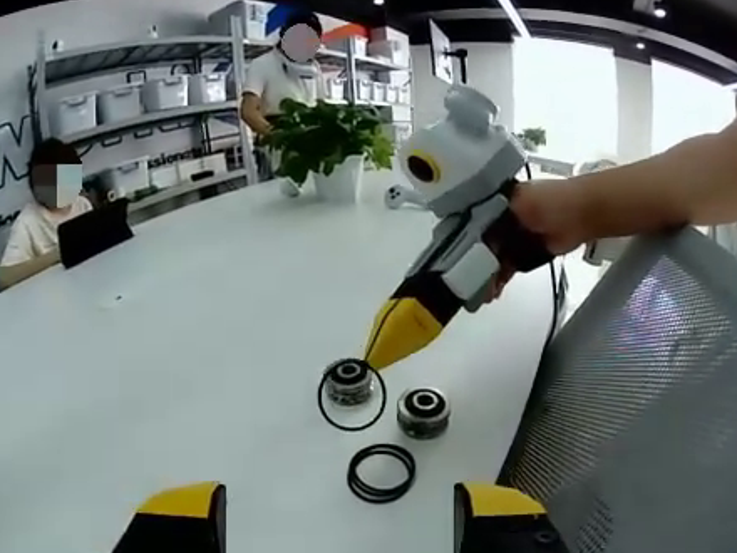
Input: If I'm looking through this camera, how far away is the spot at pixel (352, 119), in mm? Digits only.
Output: 884
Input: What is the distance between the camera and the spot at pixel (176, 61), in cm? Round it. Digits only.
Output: 225
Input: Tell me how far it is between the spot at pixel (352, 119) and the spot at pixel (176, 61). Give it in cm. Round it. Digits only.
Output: 251
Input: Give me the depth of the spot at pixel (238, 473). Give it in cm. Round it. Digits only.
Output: 21
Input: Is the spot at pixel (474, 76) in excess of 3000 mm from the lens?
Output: yes
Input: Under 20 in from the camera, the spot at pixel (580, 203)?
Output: yes
